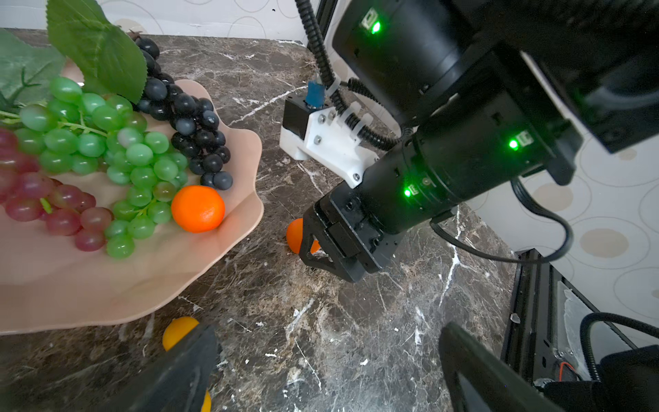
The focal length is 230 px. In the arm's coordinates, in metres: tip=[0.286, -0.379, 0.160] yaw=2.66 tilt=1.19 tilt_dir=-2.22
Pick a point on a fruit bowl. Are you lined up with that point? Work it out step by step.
Fruit bowl: pixel (65, 288)
Going straight down, the gripper lands at: (259, 377)
Offset right in the picture: about -0.146 m
Offset up in the picture: about 0.042 m
Picture right, in the arm's axes = (cos(yaw), sin(yaw)) = (cos(2.66), sin(2.66)) = (-0.886, 0.463)
Picture up, in the arm's axes = (-sin(yaw), cos(yaw)) = (-0.463, -0.886)
Move = offset right * picture right + offset up * picture up = -0.146 * (-0.886, 0.463) + 0.042 * (-0.463, -0.886) = (0.110, -0.105) m
New position = tip + move = (0.286, -0.379) + (0.110, -0.105) = (0.396, -0.484) m
Distance to move = sqrt(0.110^2 + (-0.105)^2) = 0.152 m
Lined up (within 0.02 m)? 0.152 >= 0.02, so no
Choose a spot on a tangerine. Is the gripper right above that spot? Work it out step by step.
Tangerine: pixel (197, 203)
Going straight down, the gripper lands at: (259, 377)
Offset right in the picture: about -0.084 m
Offset up in the picture: about 0.113 m
Picture right, in the arm's axes = (cos(yaw), sin(yaw)) = (cos(2.66), sin(2.66)) = (-0.886, 0.463)
Picture up, in the arm's axes = (-sin(yaw), cos(yaw)) = (-0.463, -0.886)
Move = offset right * picture right + offset up * picture up = -0.084 * (-0.886, 0.463) + 0.113 * (-0.463, -0.886) = (0.022, -0.139) m
New position = tip + move = (0.286, -0.379) + (0.022, -0.139) = (0.308, -0.518) m
Distance to move = sqrt(0.022^2 + (-0.139)^2) = 0.141 m
Lined up (within 0.02 m)? 0.141 >= 0.02, so no
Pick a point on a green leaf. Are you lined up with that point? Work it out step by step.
Green leaf: pixel (99, 47)
Going straight down, the gripper lands at: (259, 377)
Offset right in the picture: about -0.184 m
Offset up in the picture: about 0.196 m
Picture right, in the arm's axes = (cos(yaw), sin(yaw)) = (cos(2.66), sin(2.66)) = (-0.886, 0.463)
Picture up, in the arm's axes = (-sin(yaw), cos(yaw)) = (-0.463, -0.886)
Move = offset right * picture right + offset up * picture up = -0.184 * (-0.886, 0.463) + 0.196 * (-0.463, -0.886) = (0.072, -0.259) m
New position = tip + move = (0.286, -0.379) + (0.072, -0.259) = (0.358, -0.638) m
Distance to move = sqrt(0.072^2 + (-0.259)^2) = 0.269 m
Lined up (within 0.02 m)? 0.269 >= 0.02, so no
